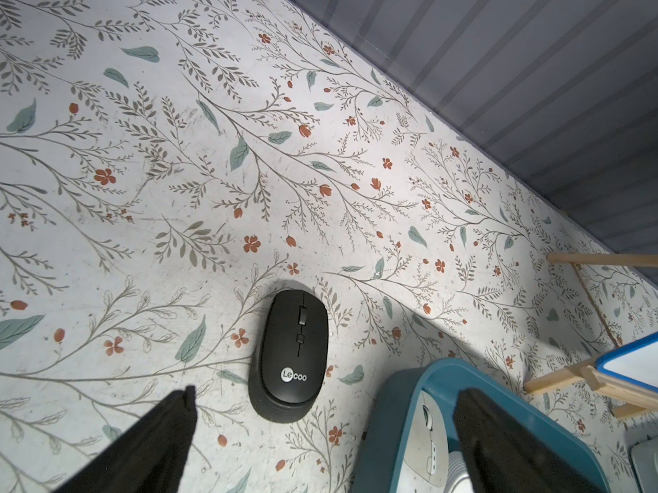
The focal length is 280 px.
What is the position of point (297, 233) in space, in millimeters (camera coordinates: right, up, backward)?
(-32, 12, -284)

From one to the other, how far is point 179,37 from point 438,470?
0.462 metres

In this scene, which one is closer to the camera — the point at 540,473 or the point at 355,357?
the point at 540,473

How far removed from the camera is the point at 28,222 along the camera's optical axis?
0.194 m

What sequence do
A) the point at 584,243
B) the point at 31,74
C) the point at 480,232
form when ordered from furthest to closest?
the point at 584,243, the point at 480,232, the point at 31,74

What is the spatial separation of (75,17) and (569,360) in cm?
70.2

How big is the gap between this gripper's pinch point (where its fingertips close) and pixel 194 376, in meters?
0.159

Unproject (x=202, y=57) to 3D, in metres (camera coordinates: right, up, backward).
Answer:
(-0.139, 0.194, -0.299)

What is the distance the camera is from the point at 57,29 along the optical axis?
0.794 feet

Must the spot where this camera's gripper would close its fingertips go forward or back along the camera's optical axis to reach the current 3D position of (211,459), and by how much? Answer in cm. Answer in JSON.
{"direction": "forward", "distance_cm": 10.4}

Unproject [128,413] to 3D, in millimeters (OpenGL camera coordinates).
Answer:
(-139, -108, -187)

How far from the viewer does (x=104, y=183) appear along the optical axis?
0.222 metres

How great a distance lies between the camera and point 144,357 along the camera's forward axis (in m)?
0.200

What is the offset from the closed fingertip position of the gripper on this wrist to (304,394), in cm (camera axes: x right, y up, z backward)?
(-1.6, -5.6, -11.6)

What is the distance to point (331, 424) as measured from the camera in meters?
0.243

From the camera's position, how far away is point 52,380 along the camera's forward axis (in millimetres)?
176

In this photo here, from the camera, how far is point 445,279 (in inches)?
13.84

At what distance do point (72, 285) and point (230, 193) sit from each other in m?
0.137

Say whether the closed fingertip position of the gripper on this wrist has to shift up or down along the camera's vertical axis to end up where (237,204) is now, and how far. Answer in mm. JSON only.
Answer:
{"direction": "up", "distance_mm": 89}

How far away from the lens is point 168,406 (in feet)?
0.264

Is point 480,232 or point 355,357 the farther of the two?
point 480,232

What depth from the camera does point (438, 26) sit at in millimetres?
394

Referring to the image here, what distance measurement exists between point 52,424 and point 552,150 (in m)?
0.687

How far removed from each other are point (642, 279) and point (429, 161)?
55.9 centimetres

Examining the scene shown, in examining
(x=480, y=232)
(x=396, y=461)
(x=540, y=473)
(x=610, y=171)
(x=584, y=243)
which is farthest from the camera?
(x=584, y=243)

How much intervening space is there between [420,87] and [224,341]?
0.469 meters
